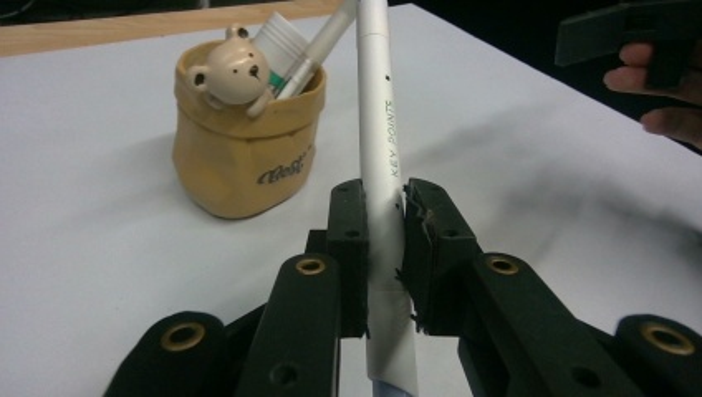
Q: The spot at x=681, y=73 is how far from the camera? Round it.
A: 20 cm
Q: What's the camera's distance to the spot at x=259, y=186? Round it.
A: 20 cm
Q: From the camera, how far is the spot at x=434, y=78? Round it.
A: 40 cm
Q: Camera-to-spot at x=596, y=35 range? Round it.
A: 21 cm
Q: How far away from the viewer does the spot at x=524, y=245 sit? Round it.
A: 25 cm
